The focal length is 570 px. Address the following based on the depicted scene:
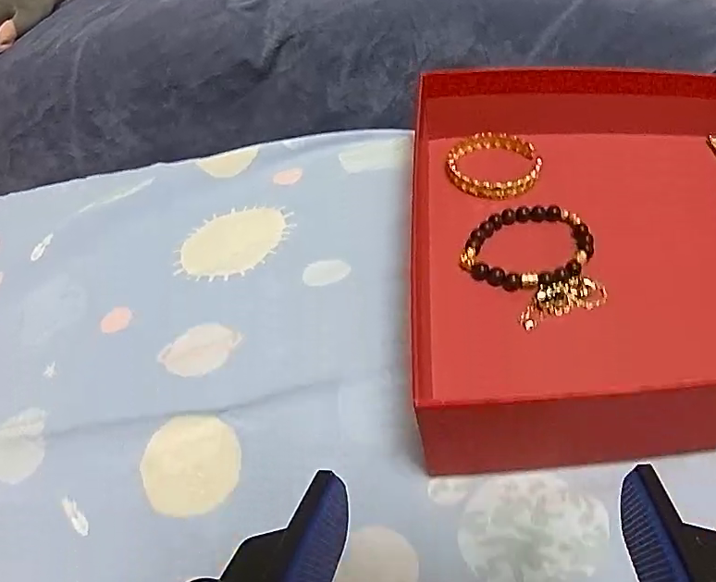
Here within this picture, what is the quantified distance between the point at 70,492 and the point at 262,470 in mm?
93

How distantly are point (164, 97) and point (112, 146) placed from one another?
0.125 meters

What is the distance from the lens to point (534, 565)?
169 mm

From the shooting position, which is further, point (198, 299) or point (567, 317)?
point (198, 299)

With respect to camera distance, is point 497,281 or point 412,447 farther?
point 497,281

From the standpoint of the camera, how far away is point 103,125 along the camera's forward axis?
32.36 inches

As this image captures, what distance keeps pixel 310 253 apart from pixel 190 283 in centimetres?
6.7

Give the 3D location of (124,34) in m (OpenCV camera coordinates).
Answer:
(-0.373, -0.386, 0.763)

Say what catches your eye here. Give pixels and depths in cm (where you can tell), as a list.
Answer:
- gold bracelet [494, 165]
- red tray [670, 427]: 17.1 cm
- dark bead bracelet [531, 255]

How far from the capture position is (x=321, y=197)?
13.22 inches

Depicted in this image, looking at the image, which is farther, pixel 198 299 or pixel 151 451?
pixel 198 299

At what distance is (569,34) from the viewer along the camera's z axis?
672 mm

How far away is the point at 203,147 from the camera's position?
0.834 m

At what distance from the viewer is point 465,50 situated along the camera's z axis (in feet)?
2.318

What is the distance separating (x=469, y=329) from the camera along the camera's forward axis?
248 millimetres

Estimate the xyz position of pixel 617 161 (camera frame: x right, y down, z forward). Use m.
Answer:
(0.157, -0.083, 0.323)

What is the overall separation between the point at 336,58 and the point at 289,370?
0.602m

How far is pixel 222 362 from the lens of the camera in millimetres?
256
